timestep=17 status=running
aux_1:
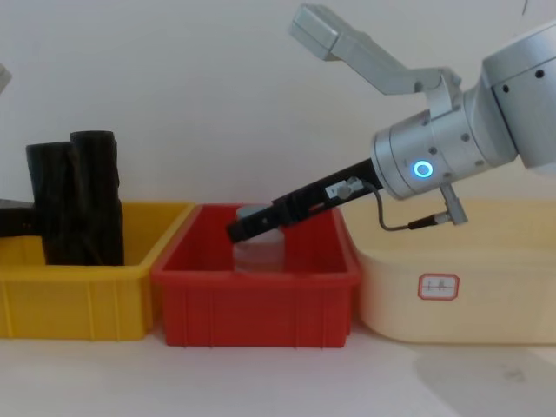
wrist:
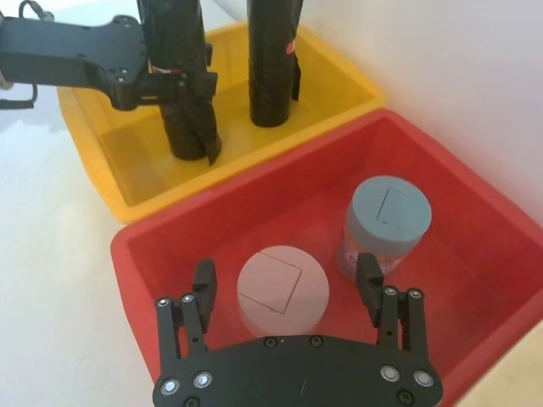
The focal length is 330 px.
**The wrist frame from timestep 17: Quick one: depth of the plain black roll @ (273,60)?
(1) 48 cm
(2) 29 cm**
(2)

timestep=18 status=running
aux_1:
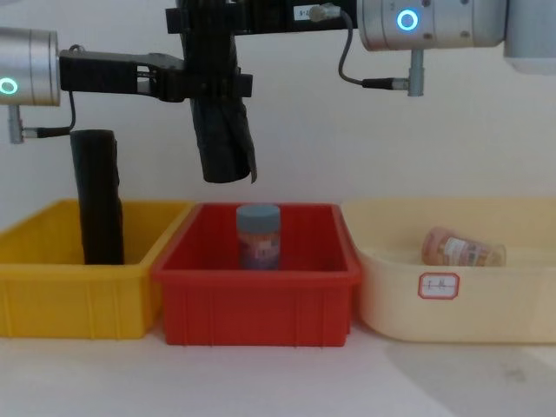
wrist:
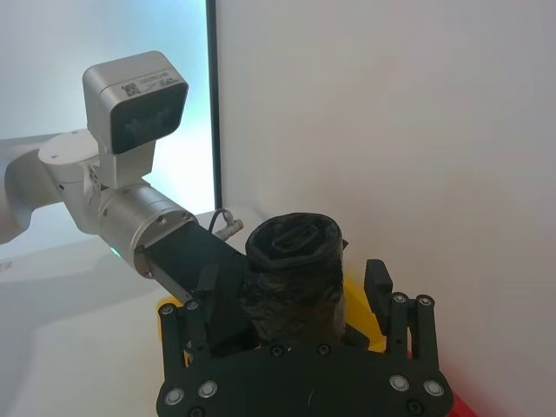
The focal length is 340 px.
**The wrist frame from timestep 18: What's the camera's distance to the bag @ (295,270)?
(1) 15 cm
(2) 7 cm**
(1)

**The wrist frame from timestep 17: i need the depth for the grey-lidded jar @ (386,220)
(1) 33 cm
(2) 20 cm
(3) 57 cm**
(2)

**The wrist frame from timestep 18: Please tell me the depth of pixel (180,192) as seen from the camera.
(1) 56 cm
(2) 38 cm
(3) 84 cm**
(3)

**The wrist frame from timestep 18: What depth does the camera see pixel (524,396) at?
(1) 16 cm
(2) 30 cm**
(2)

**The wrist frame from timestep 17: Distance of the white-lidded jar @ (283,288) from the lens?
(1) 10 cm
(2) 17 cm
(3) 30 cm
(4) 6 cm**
(2)

